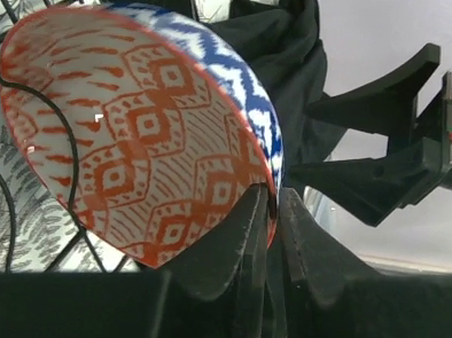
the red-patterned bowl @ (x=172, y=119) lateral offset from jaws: 37 millimetres left
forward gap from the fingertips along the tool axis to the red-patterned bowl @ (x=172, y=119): 29 millimetres
